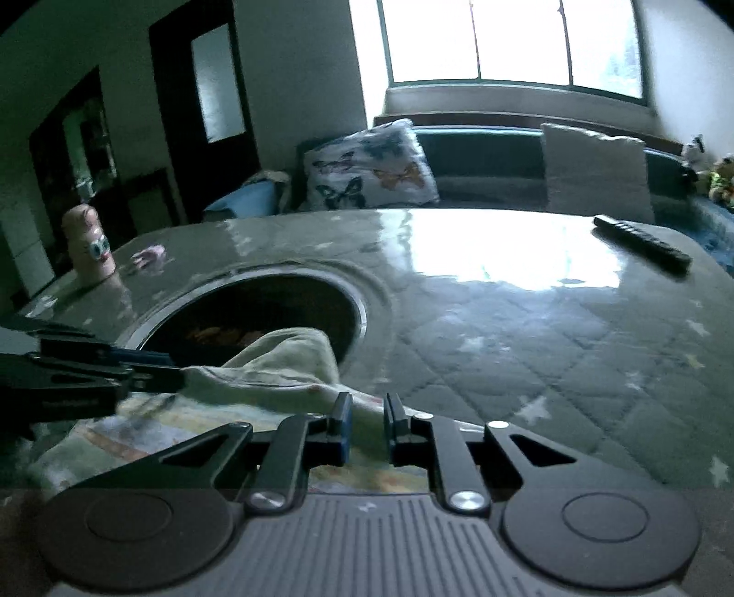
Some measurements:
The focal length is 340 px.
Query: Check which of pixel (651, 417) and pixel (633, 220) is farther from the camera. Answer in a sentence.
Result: Pixel (633, 220) is deeper.
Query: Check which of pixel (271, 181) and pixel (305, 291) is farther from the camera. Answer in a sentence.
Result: Pixel (271, 181) is deeper.
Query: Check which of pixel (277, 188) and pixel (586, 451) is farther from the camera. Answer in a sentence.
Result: Pixel (277, 188) is deeper.
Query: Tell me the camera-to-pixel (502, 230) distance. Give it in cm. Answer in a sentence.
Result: The depth is 42.4 cm.
